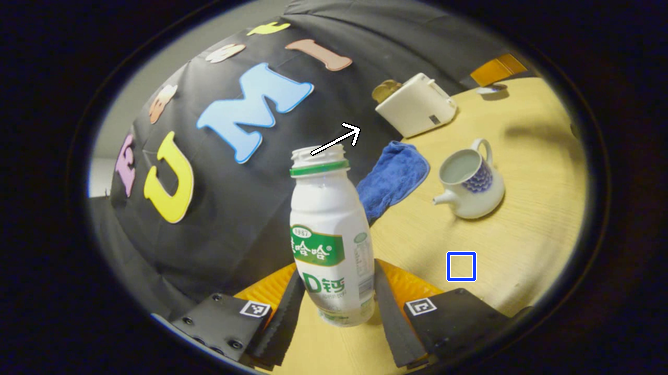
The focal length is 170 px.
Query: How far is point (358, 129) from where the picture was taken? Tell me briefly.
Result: Looks like 545 mm.
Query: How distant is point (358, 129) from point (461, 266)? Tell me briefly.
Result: Straight line: 543 mm.
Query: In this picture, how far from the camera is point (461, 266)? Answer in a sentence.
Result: Point (461, 266) sits about 149 mm away.
